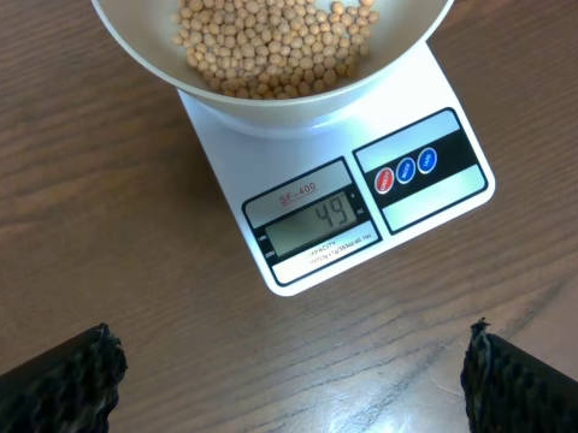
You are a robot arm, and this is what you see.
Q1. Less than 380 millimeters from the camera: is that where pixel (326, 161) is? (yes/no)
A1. Yes

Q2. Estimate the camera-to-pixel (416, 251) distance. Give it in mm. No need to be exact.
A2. 245

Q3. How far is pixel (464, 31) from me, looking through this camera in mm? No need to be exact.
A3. 264

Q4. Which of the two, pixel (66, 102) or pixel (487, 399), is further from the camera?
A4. pixel (66, 102)

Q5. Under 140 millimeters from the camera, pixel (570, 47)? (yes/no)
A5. No

